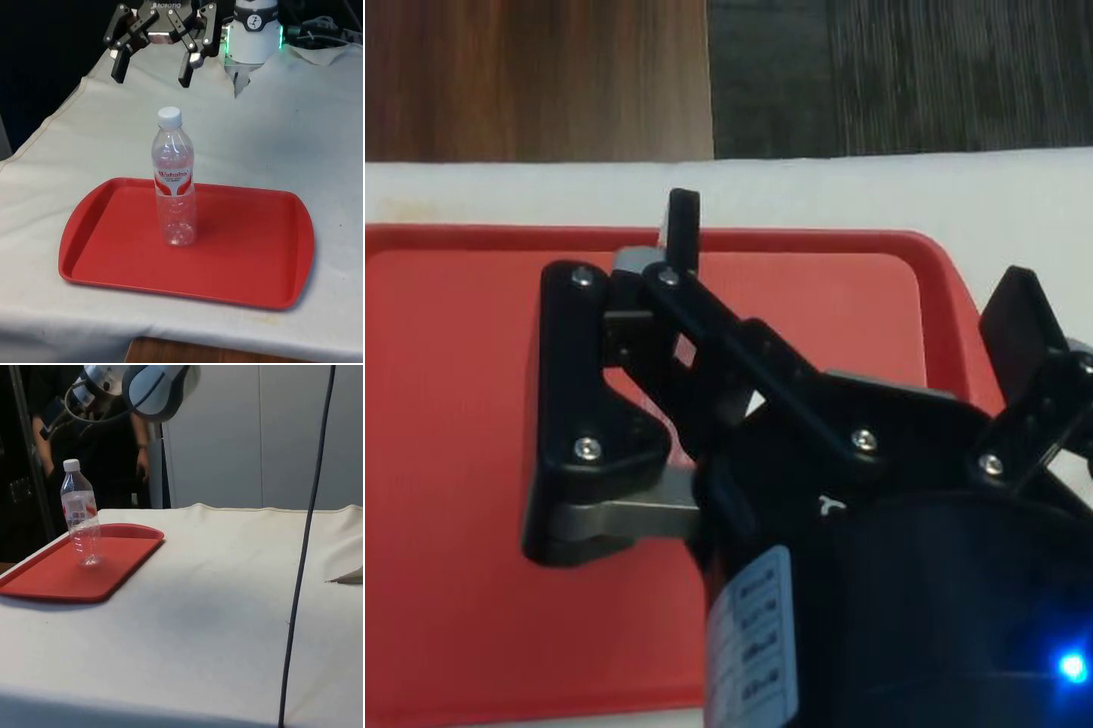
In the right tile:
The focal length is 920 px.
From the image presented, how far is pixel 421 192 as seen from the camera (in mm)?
531

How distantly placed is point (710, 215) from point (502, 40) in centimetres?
29.9

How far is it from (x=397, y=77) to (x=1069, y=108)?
114.0 cm

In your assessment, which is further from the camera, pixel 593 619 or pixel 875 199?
pixel 875 199

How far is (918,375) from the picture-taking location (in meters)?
0.55

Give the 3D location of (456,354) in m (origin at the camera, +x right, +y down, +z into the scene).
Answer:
(-0.151, -0.005, 0.514)

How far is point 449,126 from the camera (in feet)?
2.32

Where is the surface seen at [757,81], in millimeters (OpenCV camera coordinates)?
(43, -435, 1431)

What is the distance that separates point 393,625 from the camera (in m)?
0.48

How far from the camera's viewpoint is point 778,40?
145.0cm

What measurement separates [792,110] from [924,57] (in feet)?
0.78

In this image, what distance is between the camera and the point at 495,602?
1.609 ft

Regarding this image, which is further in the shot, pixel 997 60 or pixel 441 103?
pixel 997 60

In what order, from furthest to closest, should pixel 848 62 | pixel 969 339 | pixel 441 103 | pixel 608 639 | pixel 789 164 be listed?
pixel 848 62 → pixel 441 103 → pixel 789 164 → pixel 969 339 → pixel 608 639

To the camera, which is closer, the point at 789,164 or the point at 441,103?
the point at 789,164

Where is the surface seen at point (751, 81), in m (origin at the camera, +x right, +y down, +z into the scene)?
(0.034, -0.434, 1.429)

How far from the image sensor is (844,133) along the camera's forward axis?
4.705 ft

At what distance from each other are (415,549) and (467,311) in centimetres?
13.2

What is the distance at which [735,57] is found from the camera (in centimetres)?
143.4

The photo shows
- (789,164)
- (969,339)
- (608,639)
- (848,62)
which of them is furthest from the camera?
(848,62)

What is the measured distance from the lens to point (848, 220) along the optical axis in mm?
564

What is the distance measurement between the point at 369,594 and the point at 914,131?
118.6cm

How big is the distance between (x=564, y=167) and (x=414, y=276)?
0.11 meters
